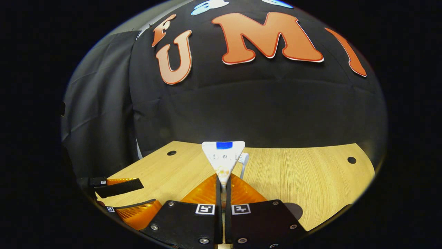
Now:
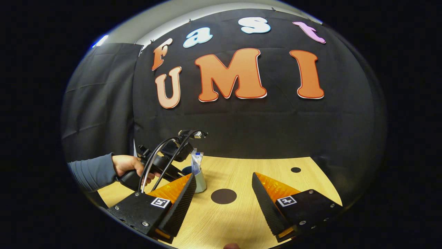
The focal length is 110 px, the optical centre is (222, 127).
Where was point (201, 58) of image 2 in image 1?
[221, 17]
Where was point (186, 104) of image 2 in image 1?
[201, 73]
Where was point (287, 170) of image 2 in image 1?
[344, 161]
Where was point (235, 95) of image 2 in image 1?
[282, 55]
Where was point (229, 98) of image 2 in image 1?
[273, 58]
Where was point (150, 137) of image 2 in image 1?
[154, 126]
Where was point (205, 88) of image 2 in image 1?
[233, 46]
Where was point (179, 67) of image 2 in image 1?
[188, 31]
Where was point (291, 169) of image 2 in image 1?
[348, 159]
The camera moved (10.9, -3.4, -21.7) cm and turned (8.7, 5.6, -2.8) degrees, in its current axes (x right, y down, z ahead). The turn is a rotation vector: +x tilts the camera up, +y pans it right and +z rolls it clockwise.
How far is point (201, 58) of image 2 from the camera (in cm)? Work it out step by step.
Match in image 1: (221, 17)
Lens distortion: too large to triangulate
Depth by eye ≈ 50.2 cm
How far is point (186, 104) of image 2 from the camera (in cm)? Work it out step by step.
Match in image 1: (201, 73)
Lens distortion: too large to triangulate
Depth by eye ≈ 62.2 cm
